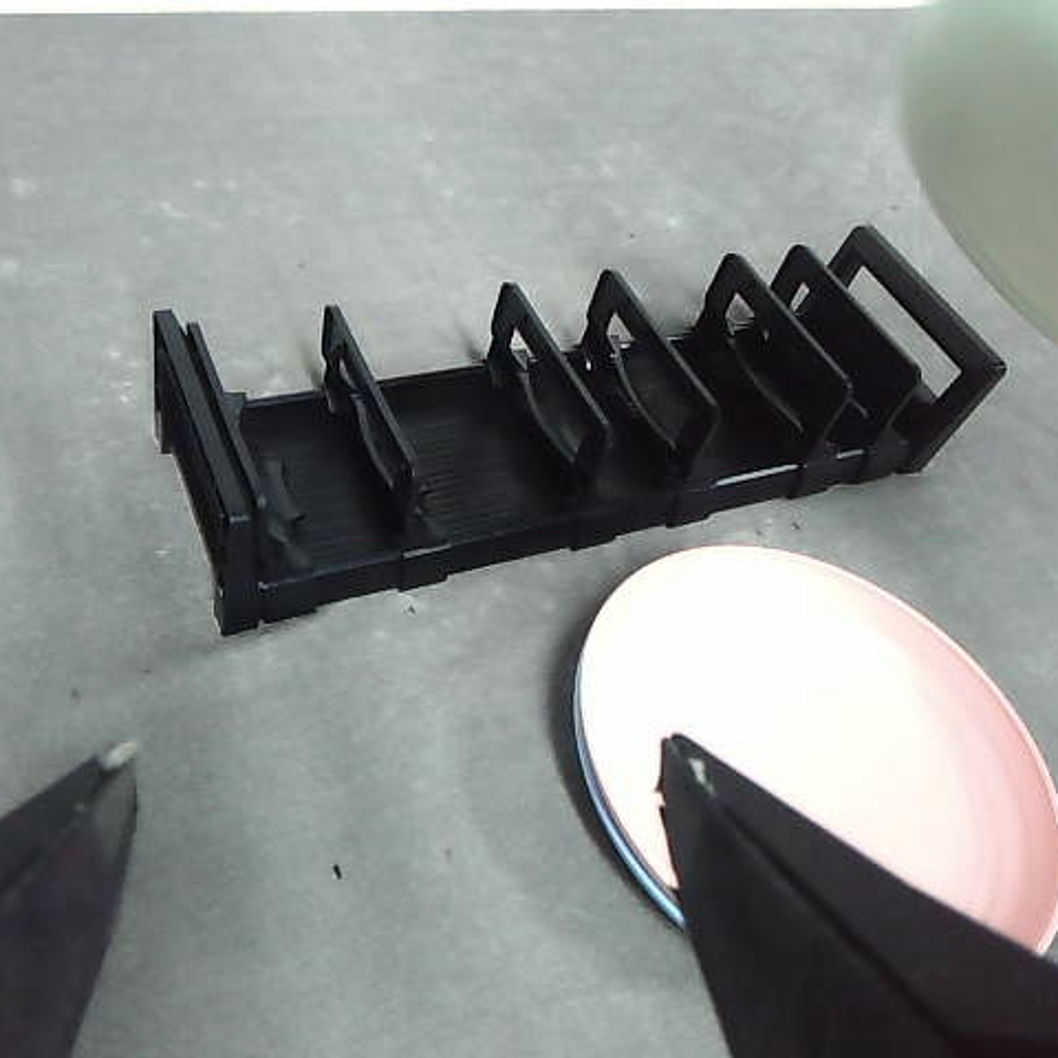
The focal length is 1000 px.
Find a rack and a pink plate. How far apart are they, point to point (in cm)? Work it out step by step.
Rack: at (355, 486), depth ~ 47.6 cm
Pink plate: at (759, 651), depth ~ 45.8 cm
Gap across the image ~ 20.0 cm
Depth gap = 47.6 - 45.8 = 1.8 cm
Straight-line distance = sqrt(gap across the image**2 + depth gap**2) = sqrt(20.0**2 + 1.8**2) = 20.1 cm
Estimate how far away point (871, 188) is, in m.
0.739
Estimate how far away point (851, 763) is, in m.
0.432
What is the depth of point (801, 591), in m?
0.467
